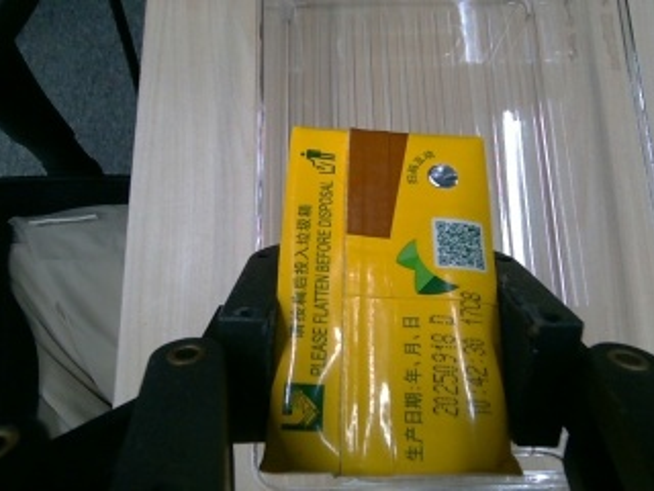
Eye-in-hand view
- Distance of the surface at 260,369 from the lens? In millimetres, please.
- 75 millimetres
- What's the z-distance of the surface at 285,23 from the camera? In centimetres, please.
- 27.4 centimetres
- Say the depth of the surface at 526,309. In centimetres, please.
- 7.4 centimetres
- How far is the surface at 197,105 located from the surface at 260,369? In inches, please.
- 8.9 inches
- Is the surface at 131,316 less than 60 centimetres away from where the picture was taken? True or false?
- true
